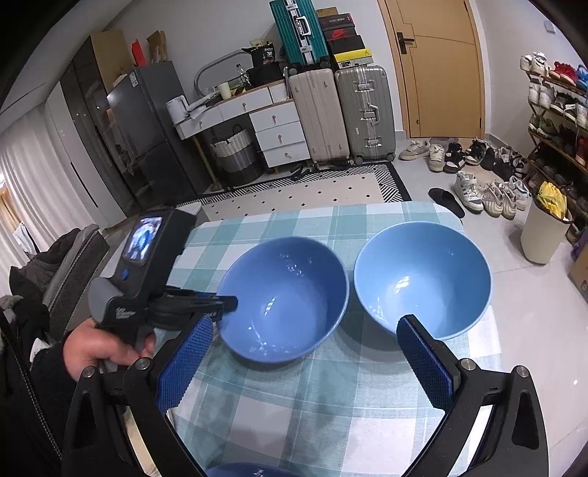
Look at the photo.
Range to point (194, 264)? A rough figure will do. 0.49 meters
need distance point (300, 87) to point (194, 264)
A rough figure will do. 1.36 meters
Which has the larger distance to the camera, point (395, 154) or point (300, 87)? point (395, 154)
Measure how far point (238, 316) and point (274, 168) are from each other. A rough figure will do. 1.71 meters
